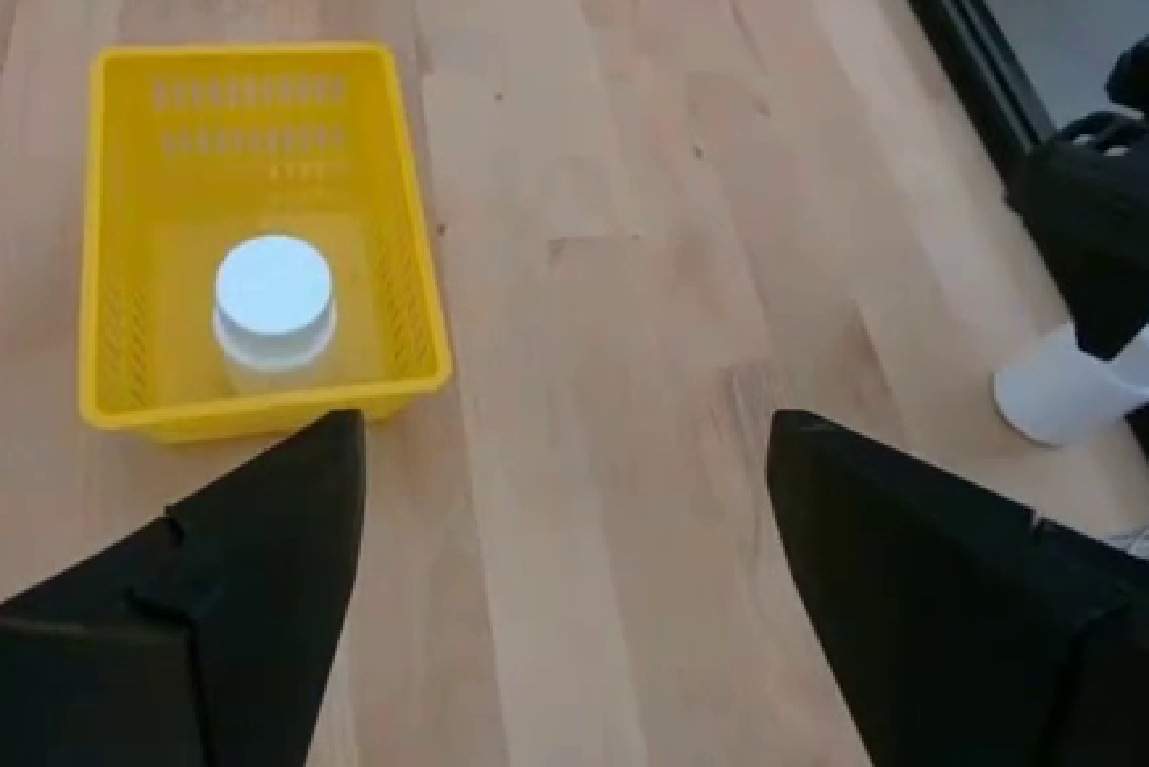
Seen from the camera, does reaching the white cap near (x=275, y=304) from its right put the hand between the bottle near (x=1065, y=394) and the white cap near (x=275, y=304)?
Yes
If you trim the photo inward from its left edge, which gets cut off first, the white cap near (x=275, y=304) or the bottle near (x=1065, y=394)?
The white cap
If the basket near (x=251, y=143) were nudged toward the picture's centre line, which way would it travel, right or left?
Right
